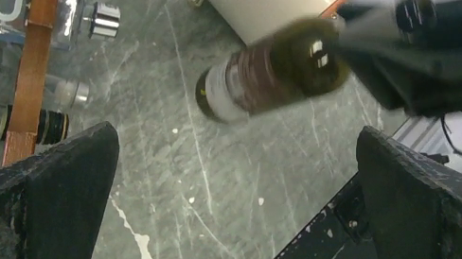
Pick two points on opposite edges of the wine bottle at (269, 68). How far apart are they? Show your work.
Physical span ≈ 6.7 cm
Opposite edges: (261, 40), (282, 107)
Apparent span = √((282 − 261)² + (107 − 40)²) = 70 px
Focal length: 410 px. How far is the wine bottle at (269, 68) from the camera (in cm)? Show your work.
Distance from the camera = focal length × physical span ÷ apparent span = 410 × 6.7 ÷ 70 = 39.2 cm
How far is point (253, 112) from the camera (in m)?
0.421
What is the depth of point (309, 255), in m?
0.592
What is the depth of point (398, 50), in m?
0.283
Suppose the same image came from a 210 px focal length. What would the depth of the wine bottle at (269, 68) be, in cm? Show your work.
Distance from the camera = focal length × physical span ÷ apparent span = 210 × 6.7 ÷ 70 = 20.1 cm
